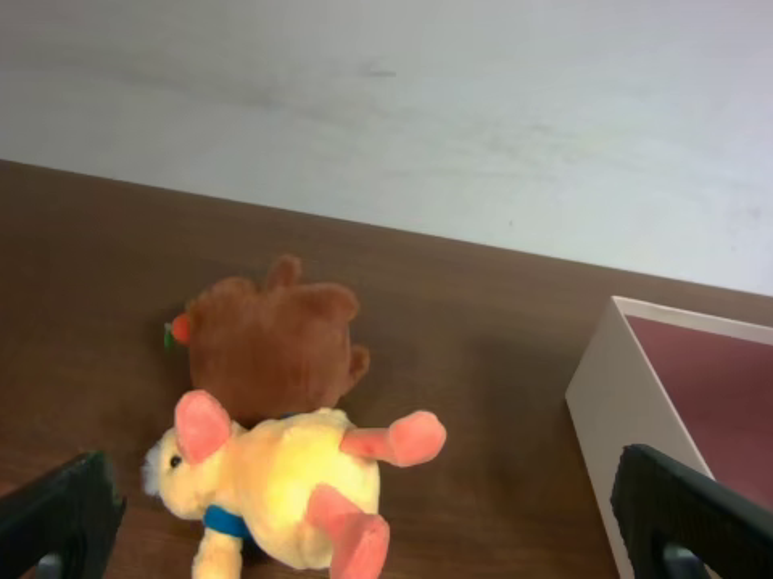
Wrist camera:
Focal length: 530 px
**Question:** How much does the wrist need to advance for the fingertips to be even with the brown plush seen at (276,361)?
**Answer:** ~0.171 m

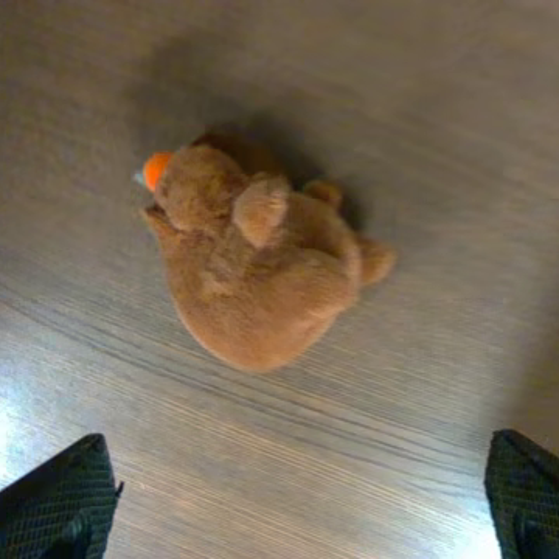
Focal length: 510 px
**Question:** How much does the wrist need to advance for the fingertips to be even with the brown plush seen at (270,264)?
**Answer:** ~0.124 m

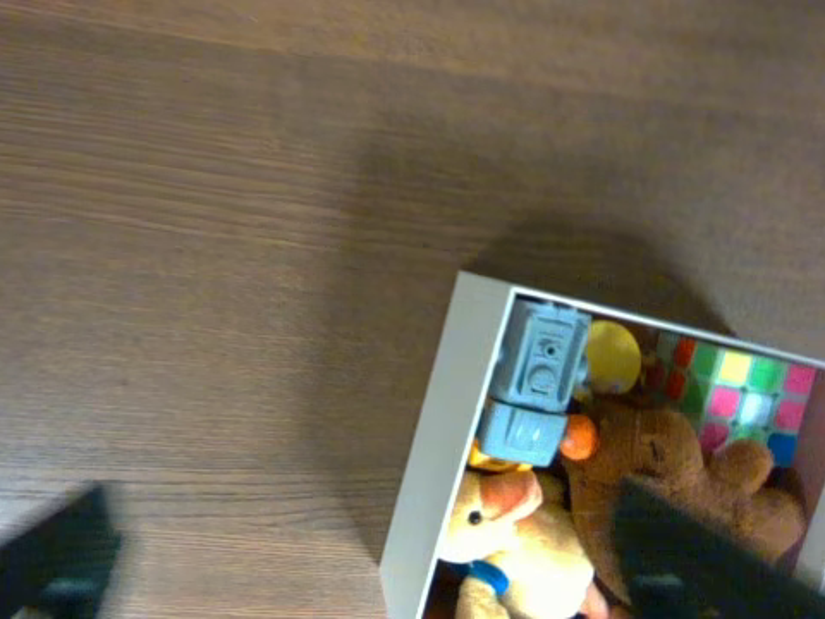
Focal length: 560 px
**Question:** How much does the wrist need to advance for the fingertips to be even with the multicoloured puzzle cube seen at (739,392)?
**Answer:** ~0.170 m

